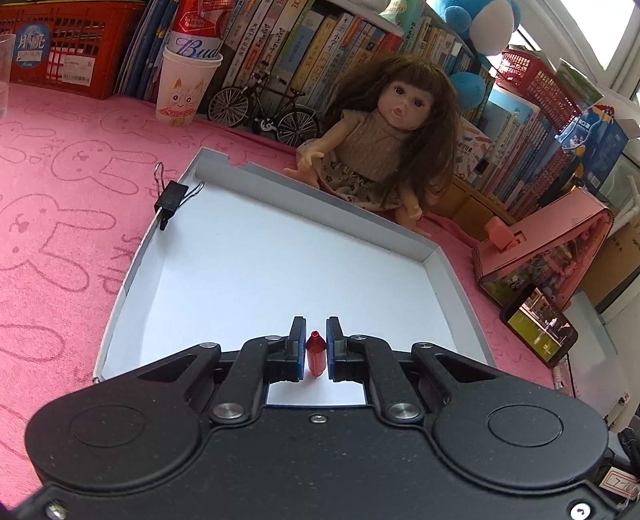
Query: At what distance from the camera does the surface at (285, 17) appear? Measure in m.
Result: 0.323 metres
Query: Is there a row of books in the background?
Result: Yes, there is.
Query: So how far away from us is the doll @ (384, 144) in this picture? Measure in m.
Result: 0.367 metres
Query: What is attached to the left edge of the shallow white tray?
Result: A black binder clip is attached to the left edge of the tray.
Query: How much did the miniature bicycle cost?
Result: The price of the miniature bicycle cannot be determined from the photo.
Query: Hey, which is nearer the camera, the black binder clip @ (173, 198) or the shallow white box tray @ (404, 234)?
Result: the black binder clip
